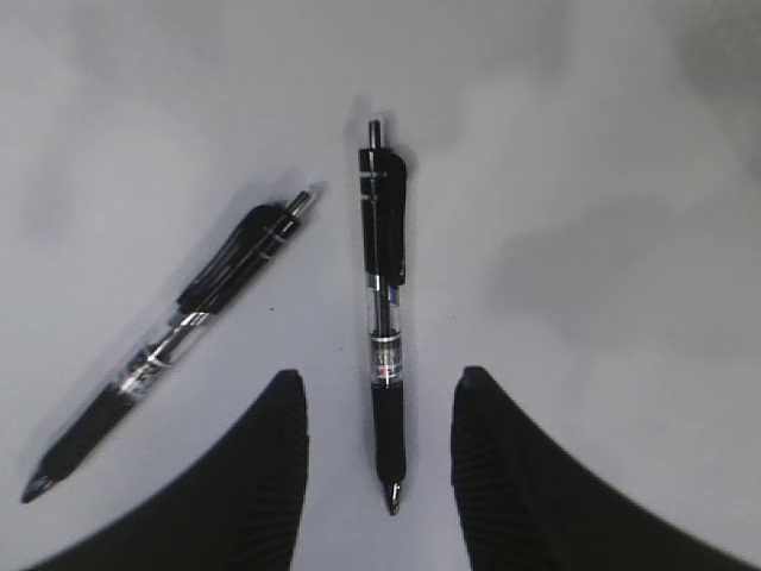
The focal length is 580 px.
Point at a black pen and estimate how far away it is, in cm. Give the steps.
Pixel: (382, 167)
Edge pixels: (382, 146), (382, 485)
Span in pixels = 485 − 146 = 339 px
Actual span ≈ 12.3 cm
Distance = focal length × actual span ÷ span in pixels = 580 × 12.3 ÷ 339 = 21.0 cm
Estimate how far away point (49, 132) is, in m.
0.19
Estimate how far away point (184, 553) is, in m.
0.06
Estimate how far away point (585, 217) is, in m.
0.21
